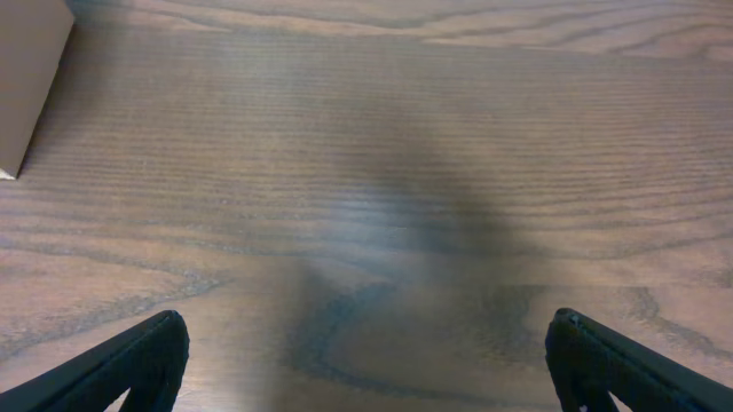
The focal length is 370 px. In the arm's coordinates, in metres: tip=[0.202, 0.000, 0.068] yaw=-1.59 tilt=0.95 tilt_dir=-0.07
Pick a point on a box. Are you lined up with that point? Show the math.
Box: pixel (37, 21)
Going straight down, the gripper lands at: (351, 372)
Error right in the picture: about -0.195 m
Error up in the picture: about 0.187 m
Picture right, in the arm's axes = (cos(yaw), sin(yaw)) = (cos(-1.59), sin(-1.59)) = (-0.019, -1.000)
Picture up, in the arm's axes = (-sin(yaw), cos(yaw)) = (1.000, -0.019)
Move = error right * picture right + error up * picture up = -0.195 * (-0.019, -1.000) + 0.187 * (1.000, -0.019) = (0.191, 0.191) m
Target = tip + move = (0.202, 0.000) + (0.191, 0.191) = (0.393, 0.191) m
Distance to move = sqrt(0.191^2 + 0.191^2) = 0.270 m
Lined up (within 0.02 m)? 0.270 >= 0.02, so no
